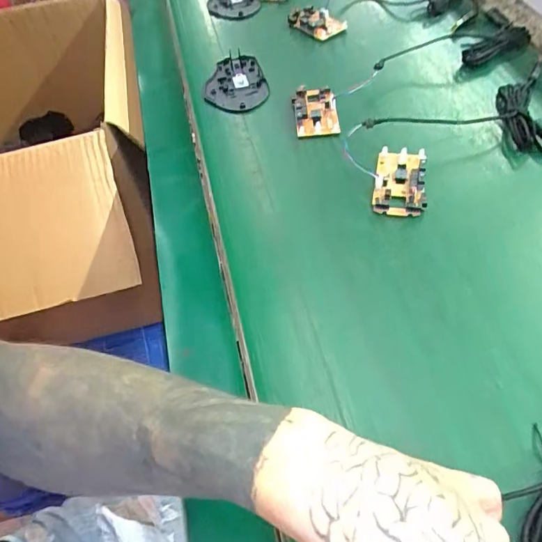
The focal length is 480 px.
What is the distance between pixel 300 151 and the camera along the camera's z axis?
0.487m

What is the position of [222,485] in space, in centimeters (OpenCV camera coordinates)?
(-2.2, 9.9, 21.8)

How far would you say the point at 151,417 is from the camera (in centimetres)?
23.6

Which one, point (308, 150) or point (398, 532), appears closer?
point (398, 532)

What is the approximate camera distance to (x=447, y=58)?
1.881 feet

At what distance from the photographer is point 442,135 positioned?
480mm

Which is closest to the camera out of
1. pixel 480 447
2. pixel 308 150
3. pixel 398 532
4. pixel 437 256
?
pixel 398 532

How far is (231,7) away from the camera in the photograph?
71.4 cm

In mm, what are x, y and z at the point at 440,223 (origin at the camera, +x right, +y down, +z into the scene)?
(147, -41, 413)

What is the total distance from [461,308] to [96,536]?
0.369m

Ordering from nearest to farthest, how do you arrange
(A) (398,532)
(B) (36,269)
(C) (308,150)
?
(A) (398,532)
(C) (308,150)
(B) (36,269)

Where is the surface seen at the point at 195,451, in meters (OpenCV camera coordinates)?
(-0.034, 0.082, 0.216)

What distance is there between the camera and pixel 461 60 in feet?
1.873

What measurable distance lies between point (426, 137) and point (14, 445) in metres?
0.431

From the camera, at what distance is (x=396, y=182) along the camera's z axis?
0.441 meters

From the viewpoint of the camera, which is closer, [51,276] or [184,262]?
[184,262]

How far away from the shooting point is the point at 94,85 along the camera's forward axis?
2.912ft

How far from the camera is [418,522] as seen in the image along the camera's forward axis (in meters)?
0.195

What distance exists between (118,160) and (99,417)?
39.4 centimetres

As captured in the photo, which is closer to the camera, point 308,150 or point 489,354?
point 489,354

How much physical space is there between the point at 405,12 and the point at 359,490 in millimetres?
670

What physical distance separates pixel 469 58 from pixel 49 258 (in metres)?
0.548

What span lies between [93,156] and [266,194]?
0.211m
